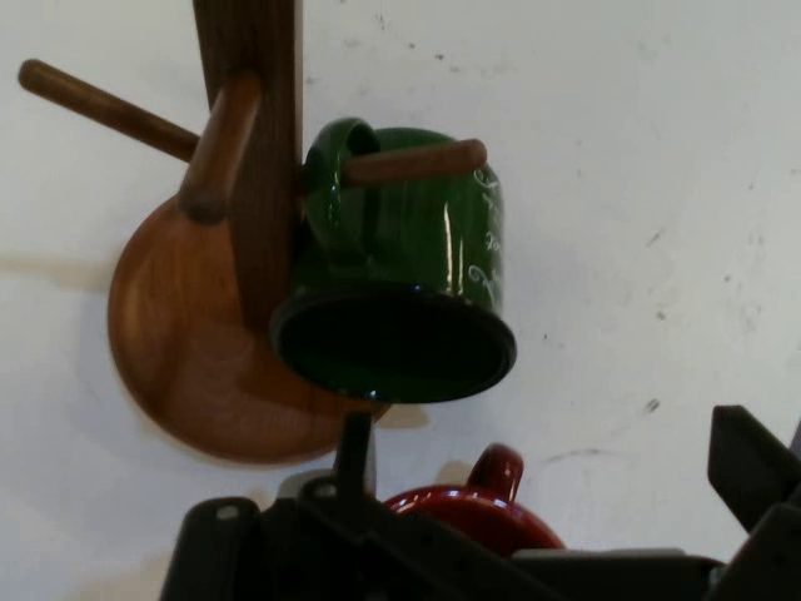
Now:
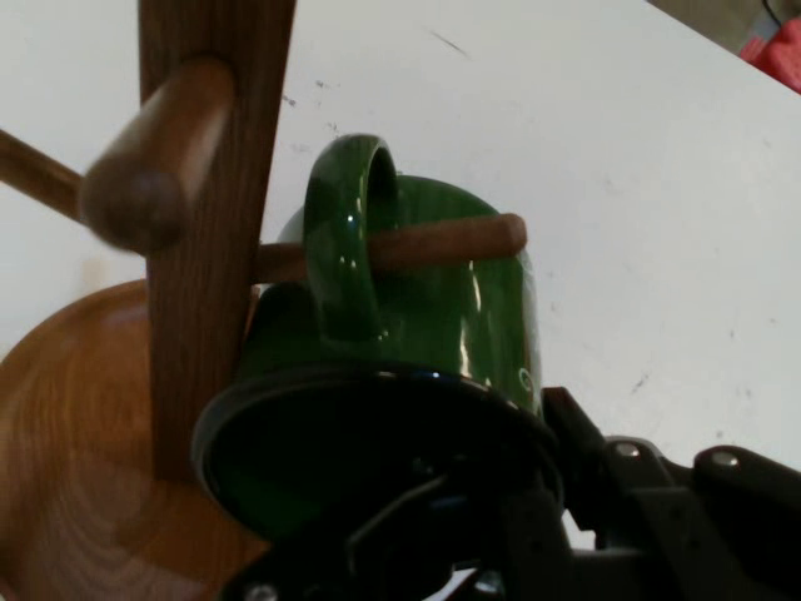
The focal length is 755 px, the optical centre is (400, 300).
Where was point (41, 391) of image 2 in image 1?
[157, 266]
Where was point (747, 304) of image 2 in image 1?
[771, 157]
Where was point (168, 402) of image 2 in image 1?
[243, 273]
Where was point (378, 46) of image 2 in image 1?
out of view
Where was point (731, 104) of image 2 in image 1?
out of view
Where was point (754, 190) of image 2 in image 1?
[792, 42]
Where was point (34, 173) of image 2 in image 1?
[126, 122]
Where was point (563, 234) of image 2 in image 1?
[593, 103]
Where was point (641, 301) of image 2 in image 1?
[664, 161]
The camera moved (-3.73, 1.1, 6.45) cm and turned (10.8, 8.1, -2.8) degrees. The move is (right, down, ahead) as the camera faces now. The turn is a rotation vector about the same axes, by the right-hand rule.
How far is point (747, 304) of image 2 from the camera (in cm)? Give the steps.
In image 1: (771, 157)
Lens distortion: small
With the camera's turn undone = (771, 157) rotated by (-10.8, -8.1, 2.8) degrees = (644, 319)
Disparity in x = 644 - 747 = -103 px
Pixels from centre = 644 - 400 = 244 px
Depth = (focal length * move right - pixels from centre * move ahead) / disparity = (755 * (-3.73) - 244 * 6.45) / (-103) = (-2816.15 - 1573.8) / (-103) = -4389.95 / (-103) = 42.6 cm
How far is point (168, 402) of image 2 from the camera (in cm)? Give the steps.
In image 1: (243, 273)
Lens distortion: small
With the camera's turn undone = (243, 273) rotated by (-10.8, -8.1, 2.8) degrees = (123, 407)
Disparity in x = 123 - 168 = -45 px
Pixels from centre = 123 - 400 = -277 px
Depth = (focal length * move right - pixels from centre * move ahead) / disparity = (755 * (-3.73) - (-277) * 6.45) / (-45) = (-2816.15 - (-1786.65)) / (-45) = -1029.5 / (-45) = 22.9 cm
